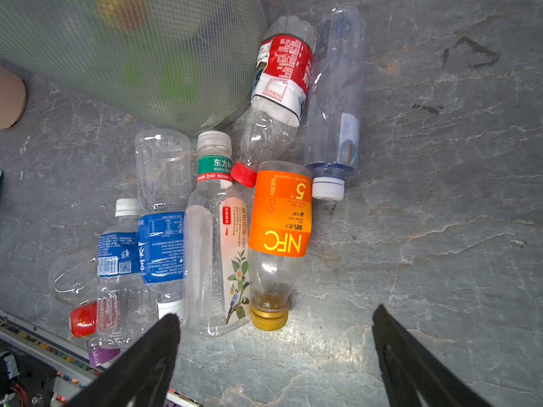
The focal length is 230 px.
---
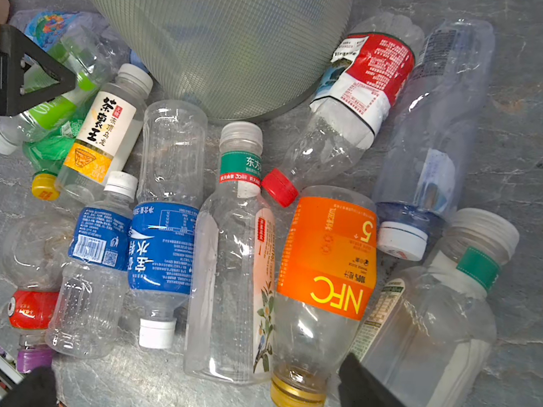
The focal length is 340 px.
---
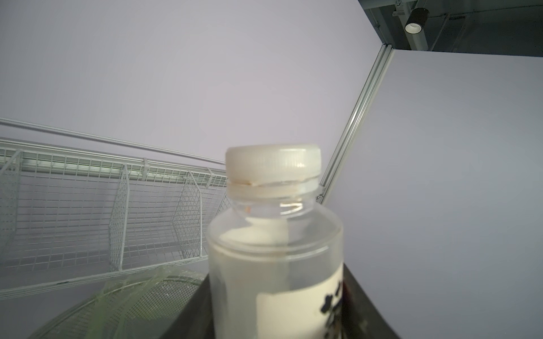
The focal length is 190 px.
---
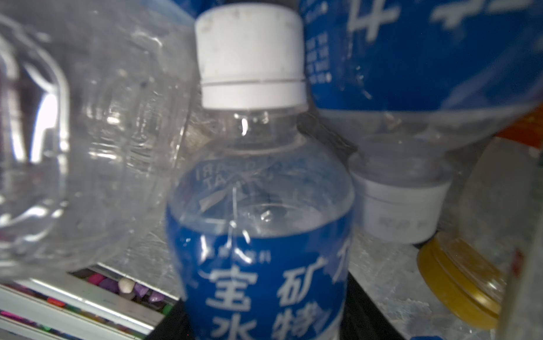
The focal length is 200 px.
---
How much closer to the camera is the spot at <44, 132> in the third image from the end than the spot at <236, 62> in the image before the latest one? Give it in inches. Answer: 3.0 inches
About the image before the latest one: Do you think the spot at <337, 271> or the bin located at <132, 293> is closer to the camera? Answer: the spot at <337, 271>
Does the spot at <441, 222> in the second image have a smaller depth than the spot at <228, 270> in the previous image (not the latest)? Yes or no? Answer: no
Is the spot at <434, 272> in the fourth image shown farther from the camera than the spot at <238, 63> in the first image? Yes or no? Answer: no
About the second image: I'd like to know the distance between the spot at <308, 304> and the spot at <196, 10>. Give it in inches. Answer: 8.0 inches
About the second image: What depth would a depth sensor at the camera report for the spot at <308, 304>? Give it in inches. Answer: 10.2 inches
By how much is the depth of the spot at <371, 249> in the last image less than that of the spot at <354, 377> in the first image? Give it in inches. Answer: 4.4 inches
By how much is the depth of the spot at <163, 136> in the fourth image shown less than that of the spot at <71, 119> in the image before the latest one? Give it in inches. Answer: 7.5 inches
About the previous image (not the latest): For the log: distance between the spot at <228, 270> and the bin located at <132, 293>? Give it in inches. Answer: 11.6 inches
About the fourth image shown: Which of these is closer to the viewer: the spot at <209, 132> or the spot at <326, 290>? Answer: the spot at <326, 290>
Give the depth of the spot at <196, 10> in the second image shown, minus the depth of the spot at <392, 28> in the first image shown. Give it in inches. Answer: -2.0 inches
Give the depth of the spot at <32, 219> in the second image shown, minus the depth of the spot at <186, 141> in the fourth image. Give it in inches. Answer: 7.9 inches
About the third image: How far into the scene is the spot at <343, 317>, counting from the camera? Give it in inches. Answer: 3.0 inches
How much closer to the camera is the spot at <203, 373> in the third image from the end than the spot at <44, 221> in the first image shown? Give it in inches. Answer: 6.7 inches
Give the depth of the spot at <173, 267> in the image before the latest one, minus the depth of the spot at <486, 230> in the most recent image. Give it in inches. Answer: 6.9 inches
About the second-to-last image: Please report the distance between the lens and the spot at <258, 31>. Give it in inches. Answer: 15.9 inches
